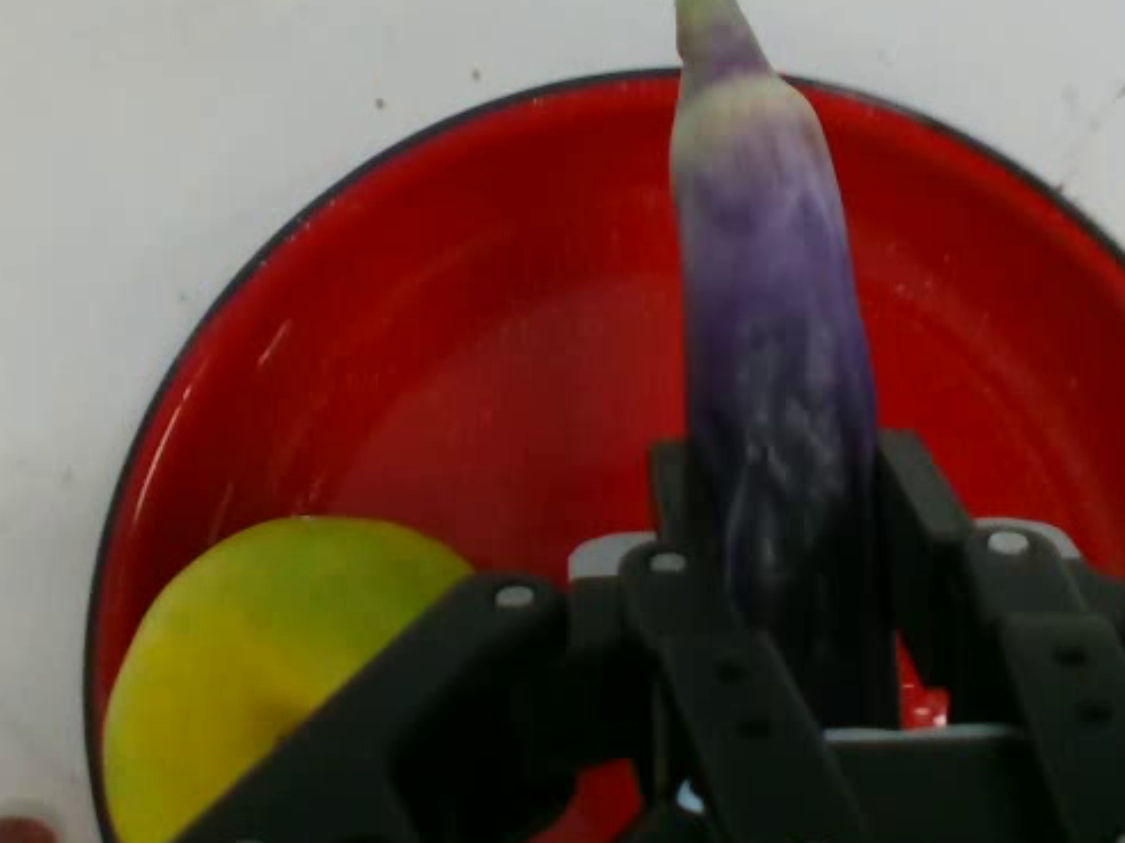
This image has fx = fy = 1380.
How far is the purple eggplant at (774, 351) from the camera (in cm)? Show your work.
True span ≈ 2.4 cm
Endpoints: (688, 357), (867, 345)
Span in pixels = √((867 − 688)² + (357 − 345)²) = 179 px
Distance = focal length × true span ÷ span in pixels = 1380 × 2.4 ÷ 179 = 18.5 cm
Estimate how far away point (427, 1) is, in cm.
35.6
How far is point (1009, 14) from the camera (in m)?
0.341
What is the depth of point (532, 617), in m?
0.142
